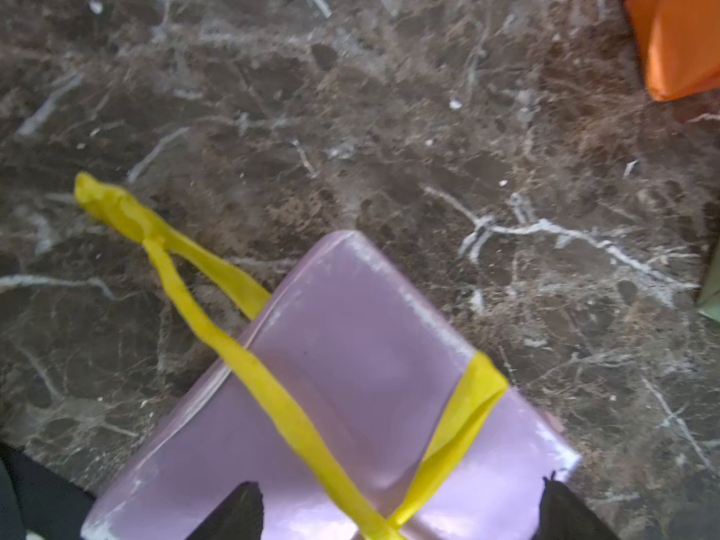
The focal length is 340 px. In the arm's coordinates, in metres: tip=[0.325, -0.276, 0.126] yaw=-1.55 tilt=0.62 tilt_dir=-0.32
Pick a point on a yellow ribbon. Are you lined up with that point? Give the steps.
Yellow ribbon: at (284, 405)
Going straight down, the gripper lands at: (378, 465)
Gap right in the image ≈ -0.033 m
Gap up in the image ≈ 0.022 m
Image right, in the arm's axes = (cos(yaw), sin(yaw)) = (cos(-1.55), sin(-1.55)) = (0.021, -1.000)
Image up, in the arm's axes = (-sin(yaw), cos(yaw)) = (1.000, 0.021)
Move = gap right × image right + gap up × image up = -0.033 × (0.021, -1.000) + 0.022 × (1.000, 0.021) = (0.021, 0.033) m
New position = tip + move = (0.325, -0.276) + (0.021, 0.033) = (0.346, -0.243) m
Length of the move = √(0.021² + 0.033²) = 0.039 m
Lined up (within 0.02 m)? 0.039 ≥ 0.02, so no
